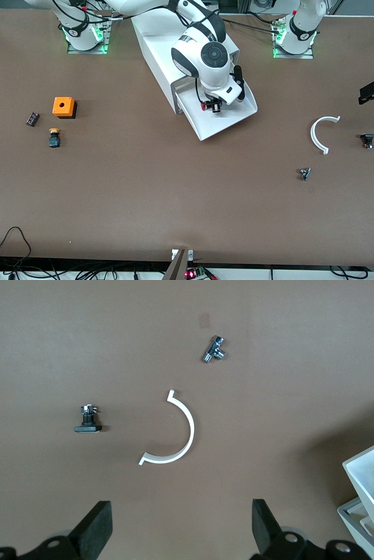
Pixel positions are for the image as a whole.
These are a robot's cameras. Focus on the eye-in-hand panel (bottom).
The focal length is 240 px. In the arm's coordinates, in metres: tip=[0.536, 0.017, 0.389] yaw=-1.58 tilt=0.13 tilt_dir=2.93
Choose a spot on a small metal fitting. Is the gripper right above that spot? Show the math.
Small metal fitting: at (215, 349)
Where the gripper would land: (198, 406)
Gap right in the picture ≈ 0.040 m
Gap up in the picture ≈ 0.124 m
Picture right, in the arm's axes = (cos(yaw), sin(yaw)) = (cos(-1.58), sin(-1.58)) = (-0.009, -1.000)
Picture up, in the arm's axes = (-sin(yaw), cos(yaw)) = (1.000, -0.009)
Move = gap right × picture right + gap up × picture up = 0.040 × (-0.009, -1.000) + 0.124 × (1.000, -0.009) = (0.124, -0.041) m
New position = tip + move = (0.536, 0.017) + (0.124, -0.041) = (0.660, -0.024) m
Distance to move = √(0.124² + (-0.041)²) = 0.131 m
Lined up (within 0.02 m)? 0.131 ≥ 0.02, so no
